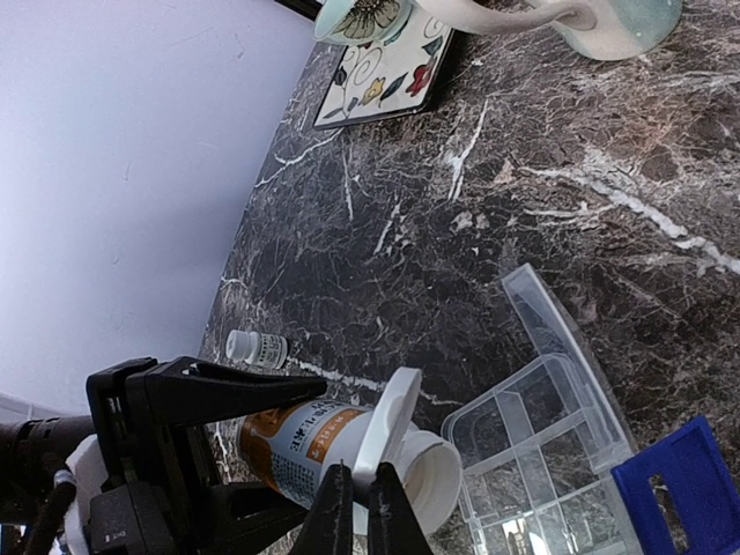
- Quick one: depth of the cream mug?
(1) 6.9 centimeters (2) 12.9 centimeters
- 2
- longest dimension the small white bottle at [260, 349]
(1) 5.3 centimeters (2) 3.0 centimeters
- 1
- Work out how far the small white bottle at [260, 349] is from the camera's viewpoint.
(1) 53.7 centimeters (2) 33.0 centimeters (3) 87.4 centimeters
- 2
- Is the width of the small white bottle at [260, 349] above 5 centimeters?
(1) Yes (2) No
- 2
